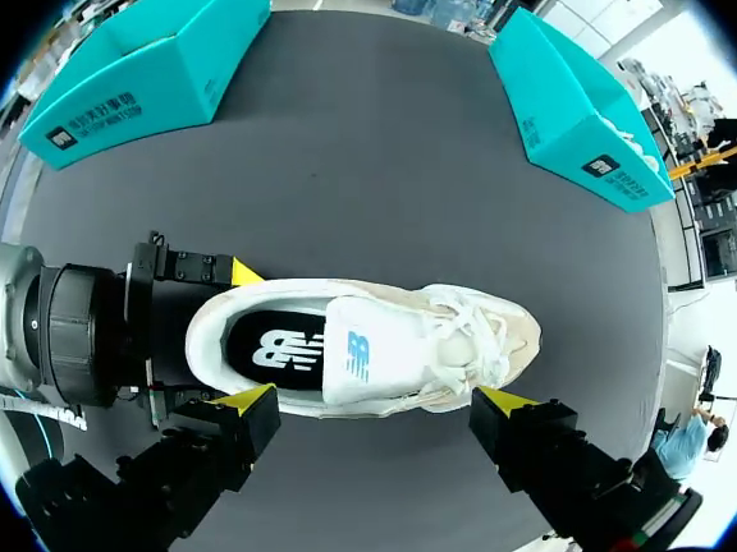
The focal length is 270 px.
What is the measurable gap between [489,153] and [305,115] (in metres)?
0.233

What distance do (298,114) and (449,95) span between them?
21.1cm

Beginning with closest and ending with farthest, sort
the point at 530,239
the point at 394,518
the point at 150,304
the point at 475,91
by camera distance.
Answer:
the point at 150,304 → the point at 394,518 → the point at 530,239 → the point at 475,91

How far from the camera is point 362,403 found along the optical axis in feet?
0.461

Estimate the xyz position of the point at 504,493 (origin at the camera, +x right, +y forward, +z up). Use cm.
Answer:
(18.4, 23.9, -29.4)

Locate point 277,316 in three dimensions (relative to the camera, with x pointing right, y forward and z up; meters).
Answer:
(-0.070, 0.195, -0.030)

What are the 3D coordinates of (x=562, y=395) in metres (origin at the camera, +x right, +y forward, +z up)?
(0.268, 0.273, -0.162)

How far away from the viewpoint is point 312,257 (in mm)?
243

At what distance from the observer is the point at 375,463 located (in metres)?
0.222

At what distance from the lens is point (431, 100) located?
29.9 cm

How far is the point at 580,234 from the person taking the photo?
0.317 m

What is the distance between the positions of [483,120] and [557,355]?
1.110 ft

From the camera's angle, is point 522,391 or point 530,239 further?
point 530,239

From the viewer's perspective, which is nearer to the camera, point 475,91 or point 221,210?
point 221,210

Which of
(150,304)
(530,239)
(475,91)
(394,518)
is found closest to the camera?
(150,304)

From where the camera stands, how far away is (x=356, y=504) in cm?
21.0

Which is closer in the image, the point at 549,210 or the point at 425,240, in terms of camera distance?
the point at 425,240

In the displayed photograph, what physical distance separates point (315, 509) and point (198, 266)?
26.5cm

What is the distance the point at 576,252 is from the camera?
0.309 meters

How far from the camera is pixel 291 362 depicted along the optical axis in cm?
18.6

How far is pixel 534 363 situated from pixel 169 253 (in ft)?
1.236

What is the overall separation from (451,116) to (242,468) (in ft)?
1.288

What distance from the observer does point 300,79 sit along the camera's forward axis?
272 millimetres
